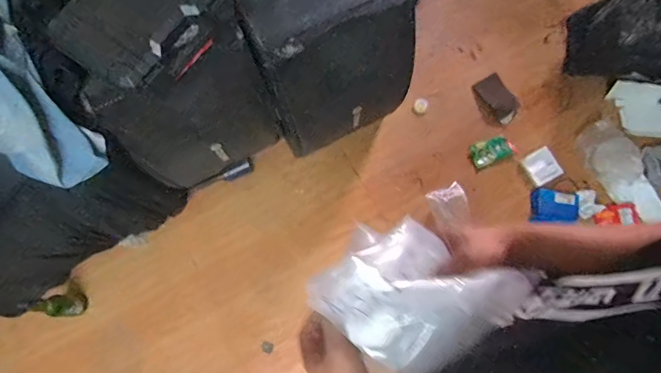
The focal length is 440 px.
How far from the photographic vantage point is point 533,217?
132.3 centimetres

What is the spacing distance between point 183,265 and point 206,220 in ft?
0.495

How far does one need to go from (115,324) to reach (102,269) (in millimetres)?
176

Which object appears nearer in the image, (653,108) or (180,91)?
(180,91)

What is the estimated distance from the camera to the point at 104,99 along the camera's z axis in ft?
2.989

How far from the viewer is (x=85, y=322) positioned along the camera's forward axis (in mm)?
1299

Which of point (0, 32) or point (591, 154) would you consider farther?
point (591, 154)

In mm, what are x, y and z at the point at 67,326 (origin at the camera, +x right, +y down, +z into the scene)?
(-783, 417, 1298)

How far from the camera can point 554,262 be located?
0.473 meters

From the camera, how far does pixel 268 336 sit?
1.276 metres

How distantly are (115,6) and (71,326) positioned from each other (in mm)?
992

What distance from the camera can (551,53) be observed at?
4.844ft

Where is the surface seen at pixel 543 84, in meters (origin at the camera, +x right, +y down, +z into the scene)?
(0.710, -0.340, 1.451)

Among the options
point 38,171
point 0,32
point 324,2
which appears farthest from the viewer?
point 324,2

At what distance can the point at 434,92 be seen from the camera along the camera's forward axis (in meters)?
1.441

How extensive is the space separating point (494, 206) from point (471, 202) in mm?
69

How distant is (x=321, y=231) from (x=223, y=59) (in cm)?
65.6

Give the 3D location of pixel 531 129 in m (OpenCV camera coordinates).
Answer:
(0.643, -0.181, 1.395)

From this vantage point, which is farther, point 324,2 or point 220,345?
point 220,345

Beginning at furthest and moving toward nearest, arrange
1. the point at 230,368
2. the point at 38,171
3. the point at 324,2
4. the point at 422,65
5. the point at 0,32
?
the point at 422,65, the point at 230,368, the point at 324,2, the point at 38,171, the point at 0,32

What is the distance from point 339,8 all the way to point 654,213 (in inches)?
41.89

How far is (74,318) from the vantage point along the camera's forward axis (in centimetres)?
130.1

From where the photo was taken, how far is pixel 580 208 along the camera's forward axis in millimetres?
1297
